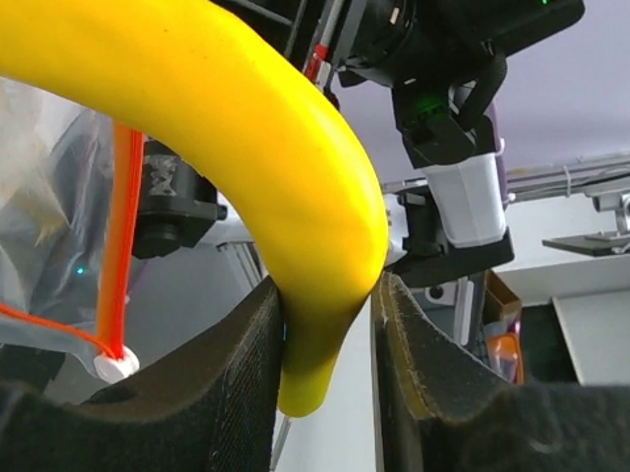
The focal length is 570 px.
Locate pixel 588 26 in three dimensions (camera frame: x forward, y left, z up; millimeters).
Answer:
(652, -330, 252)

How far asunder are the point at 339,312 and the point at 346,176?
0.04m

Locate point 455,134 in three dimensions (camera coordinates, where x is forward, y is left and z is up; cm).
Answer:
(33.3, -8.4, 6.0)

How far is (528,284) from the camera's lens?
3298mm

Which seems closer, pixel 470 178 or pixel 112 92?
pixel 112 92

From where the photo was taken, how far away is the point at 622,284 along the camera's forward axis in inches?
127.37

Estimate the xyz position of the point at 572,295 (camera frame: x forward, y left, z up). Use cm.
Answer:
(332.6, -154.9, -35.6)

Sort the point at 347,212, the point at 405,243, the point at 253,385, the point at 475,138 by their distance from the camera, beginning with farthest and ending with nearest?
the point at 405,243, the point at 475,138, the point at 347,212, the point at 253,385

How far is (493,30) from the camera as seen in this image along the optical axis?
11.01 inches

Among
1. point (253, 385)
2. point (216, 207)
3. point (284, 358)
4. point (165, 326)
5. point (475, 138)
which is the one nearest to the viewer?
point (253, 385)

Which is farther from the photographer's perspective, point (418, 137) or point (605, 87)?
point (605, 87)

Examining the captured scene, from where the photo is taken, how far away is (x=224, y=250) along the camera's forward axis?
89.1cm

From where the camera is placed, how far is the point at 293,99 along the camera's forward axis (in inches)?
4.29

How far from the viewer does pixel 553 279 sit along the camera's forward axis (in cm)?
325.2

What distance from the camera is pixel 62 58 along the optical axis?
0.332 feet

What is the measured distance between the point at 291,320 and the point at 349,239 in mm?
28

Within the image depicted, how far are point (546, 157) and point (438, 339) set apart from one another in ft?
2.50

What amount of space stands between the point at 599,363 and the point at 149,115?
338.6 cm

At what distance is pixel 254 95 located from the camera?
0.348ft

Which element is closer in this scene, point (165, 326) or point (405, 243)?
point (405, 243)

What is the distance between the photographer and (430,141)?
33.9cm

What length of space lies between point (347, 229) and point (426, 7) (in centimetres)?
20.1

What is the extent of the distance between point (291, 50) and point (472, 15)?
111 mm
